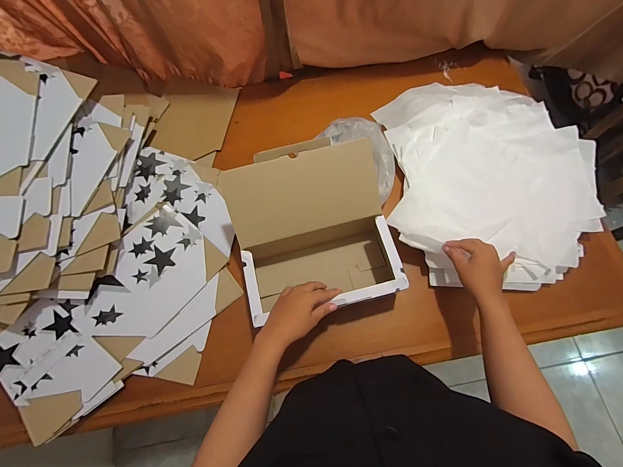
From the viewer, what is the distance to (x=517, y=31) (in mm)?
717

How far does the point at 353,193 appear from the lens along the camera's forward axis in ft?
1.749

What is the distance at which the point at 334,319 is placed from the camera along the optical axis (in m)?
0.570

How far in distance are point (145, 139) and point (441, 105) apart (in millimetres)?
719

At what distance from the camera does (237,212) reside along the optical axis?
0.511m

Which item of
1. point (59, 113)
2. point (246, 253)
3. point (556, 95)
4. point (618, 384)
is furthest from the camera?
point (556, 95)

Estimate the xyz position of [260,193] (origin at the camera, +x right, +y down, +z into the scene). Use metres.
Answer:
(-0.092, -0.073, 0.507)

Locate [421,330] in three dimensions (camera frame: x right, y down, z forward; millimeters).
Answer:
(220, 194, 561)

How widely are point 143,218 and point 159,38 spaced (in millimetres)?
428

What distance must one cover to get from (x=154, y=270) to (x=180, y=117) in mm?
413

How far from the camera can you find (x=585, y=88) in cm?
139.9

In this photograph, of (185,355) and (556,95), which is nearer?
(185,355)

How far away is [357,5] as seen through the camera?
659 mm

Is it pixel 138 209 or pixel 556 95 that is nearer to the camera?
pixel 138 209

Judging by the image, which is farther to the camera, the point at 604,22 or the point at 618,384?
the point at 618,384

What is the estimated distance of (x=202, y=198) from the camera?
2.156 feet

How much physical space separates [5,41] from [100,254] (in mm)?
609

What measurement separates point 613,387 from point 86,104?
6.821ft

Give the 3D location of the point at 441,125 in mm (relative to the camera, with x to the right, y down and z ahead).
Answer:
(309, -257, 668)

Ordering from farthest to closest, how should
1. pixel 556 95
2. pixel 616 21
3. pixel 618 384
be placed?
pixel 556 95
pixel 618 384
pixel 616 21

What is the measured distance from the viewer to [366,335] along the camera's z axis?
1.852ft

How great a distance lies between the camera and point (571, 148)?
0.624 m

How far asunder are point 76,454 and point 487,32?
1922 millimetres
